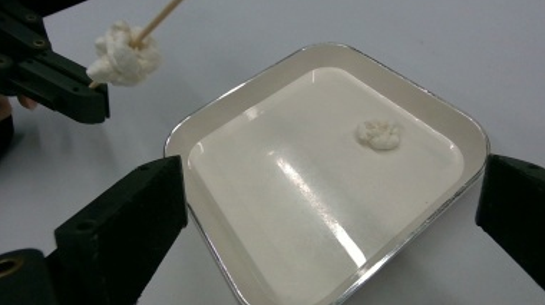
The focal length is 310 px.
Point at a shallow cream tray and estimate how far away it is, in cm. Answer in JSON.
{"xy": [311, 205], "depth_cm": 17.1}
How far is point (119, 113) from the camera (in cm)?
25.6
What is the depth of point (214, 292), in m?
0.15
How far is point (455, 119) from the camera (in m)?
0.18
